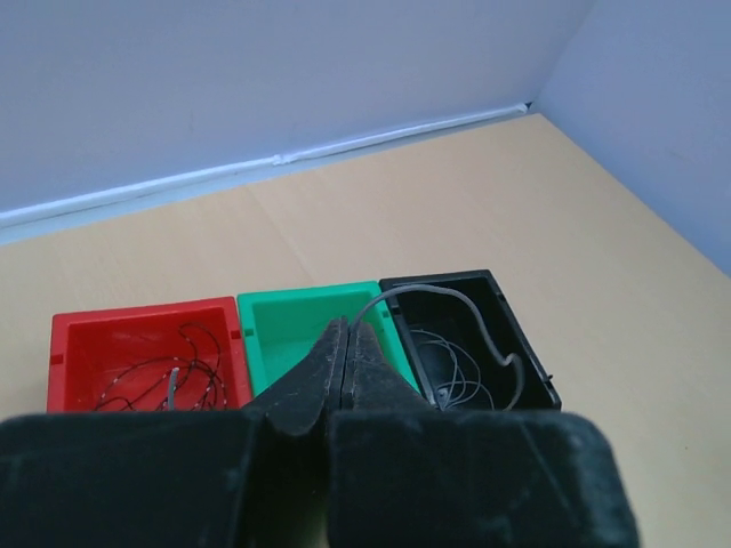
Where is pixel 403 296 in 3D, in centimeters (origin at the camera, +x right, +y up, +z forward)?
(3.2, -1.4, 40.8)

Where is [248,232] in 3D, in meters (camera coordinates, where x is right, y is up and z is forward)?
(-0.130, 0.052, 0.482)

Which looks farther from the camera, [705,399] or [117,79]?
[705,399]

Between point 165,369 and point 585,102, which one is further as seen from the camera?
point 585,102

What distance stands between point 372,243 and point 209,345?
0.23 m

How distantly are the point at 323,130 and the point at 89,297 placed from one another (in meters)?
0.34

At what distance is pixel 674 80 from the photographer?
2.230 ft

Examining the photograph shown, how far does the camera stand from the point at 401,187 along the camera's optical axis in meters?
0.59

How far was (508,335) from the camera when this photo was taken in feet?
1.33

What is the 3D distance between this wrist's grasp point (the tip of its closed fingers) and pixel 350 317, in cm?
25.8

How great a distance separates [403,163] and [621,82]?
422 millimetres

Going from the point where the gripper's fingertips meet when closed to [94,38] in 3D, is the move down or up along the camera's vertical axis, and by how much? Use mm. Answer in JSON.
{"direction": "up", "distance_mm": 208}

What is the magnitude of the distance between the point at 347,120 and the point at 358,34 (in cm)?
12.0

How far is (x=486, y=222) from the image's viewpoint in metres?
0.60

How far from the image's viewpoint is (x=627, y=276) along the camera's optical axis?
61.5 centimetres

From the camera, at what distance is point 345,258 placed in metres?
0.50

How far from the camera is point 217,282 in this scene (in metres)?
0.43

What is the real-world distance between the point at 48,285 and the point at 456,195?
47.7cm

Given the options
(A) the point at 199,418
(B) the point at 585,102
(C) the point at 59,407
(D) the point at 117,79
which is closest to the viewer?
(A) the point at 199,418

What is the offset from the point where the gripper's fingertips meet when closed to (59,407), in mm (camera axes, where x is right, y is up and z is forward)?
(-183, -61, 121)

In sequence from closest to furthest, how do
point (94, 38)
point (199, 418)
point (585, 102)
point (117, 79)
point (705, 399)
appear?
point (199, 418)
point (94, 38)
point (117, 79)
point (705, 399)
point (585, 102)

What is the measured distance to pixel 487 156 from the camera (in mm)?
696

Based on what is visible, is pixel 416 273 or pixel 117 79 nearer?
pixel 117 79

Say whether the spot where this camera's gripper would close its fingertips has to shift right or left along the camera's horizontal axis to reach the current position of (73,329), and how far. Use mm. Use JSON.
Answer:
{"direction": "left", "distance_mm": 195}

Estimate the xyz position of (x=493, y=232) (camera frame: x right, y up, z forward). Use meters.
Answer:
(0.166, 0.064, 0.593)

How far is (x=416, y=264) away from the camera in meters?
0.52

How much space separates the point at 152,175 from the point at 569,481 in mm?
533
